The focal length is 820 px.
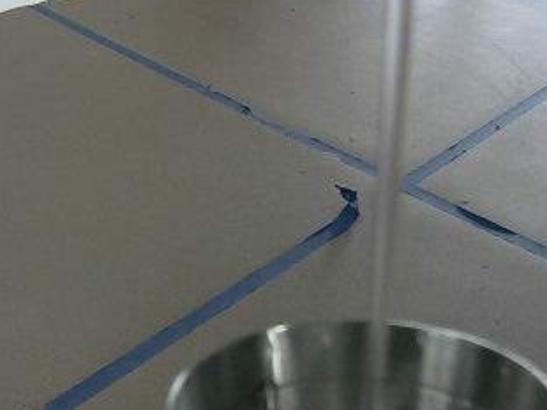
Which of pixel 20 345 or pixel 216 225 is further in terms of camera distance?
pixel 216 225

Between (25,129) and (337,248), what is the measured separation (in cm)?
23.0

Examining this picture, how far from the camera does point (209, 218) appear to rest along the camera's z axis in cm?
46.6

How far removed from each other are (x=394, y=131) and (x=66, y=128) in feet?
0.72

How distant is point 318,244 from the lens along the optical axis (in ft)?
1.48

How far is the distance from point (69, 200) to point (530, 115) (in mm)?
333

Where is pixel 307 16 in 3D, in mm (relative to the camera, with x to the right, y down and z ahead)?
(31, -169, 738)

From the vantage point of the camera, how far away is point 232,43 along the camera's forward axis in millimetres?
679

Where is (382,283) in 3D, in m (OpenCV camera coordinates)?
(0.055, 0.040, 0.412)

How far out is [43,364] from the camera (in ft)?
1.20

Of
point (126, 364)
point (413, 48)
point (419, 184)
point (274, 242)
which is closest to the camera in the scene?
point (126, 364)

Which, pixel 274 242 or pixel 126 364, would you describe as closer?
pixel 126 364

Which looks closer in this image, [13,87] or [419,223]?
[419,223]

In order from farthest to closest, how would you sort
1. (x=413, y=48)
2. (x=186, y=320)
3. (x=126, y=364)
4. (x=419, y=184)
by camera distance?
(x=413, y=48) → (x=419, y=184) → (x=186, y=320) → (x=126, y=364)

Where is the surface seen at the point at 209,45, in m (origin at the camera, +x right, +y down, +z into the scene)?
(-0.053, -0.131, 0.673)

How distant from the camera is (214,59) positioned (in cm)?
65.0

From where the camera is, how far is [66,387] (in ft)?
1.16

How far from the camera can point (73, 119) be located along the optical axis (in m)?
0.56

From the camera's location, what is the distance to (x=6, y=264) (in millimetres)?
423

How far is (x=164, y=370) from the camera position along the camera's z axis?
1.198 ft

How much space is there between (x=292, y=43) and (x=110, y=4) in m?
0.17

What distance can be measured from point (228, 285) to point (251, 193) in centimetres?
8.7

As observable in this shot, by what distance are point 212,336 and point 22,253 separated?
4.66 inches
